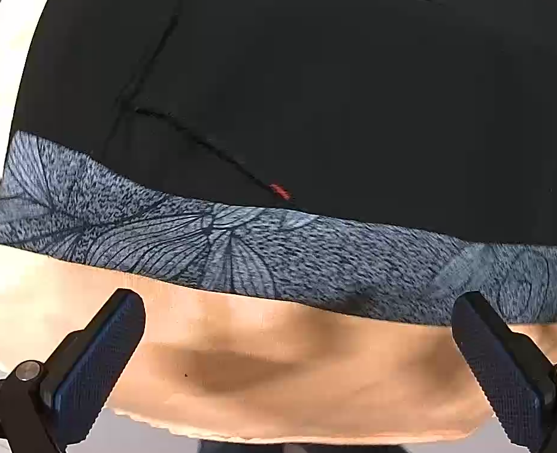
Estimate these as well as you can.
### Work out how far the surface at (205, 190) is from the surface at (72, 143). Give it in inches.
~2.9 inches

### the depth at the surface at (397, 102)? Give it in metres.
~0.199 metres

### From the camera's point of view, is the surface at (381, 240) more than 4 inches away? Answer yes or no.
Yes

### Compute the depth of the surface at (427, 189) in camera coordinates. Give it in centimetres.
~19.6 centimetres

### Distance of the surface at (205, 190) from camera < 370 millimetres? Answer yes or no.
Yes

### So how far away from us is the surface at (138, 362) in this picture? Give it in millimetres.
~202 millimetres

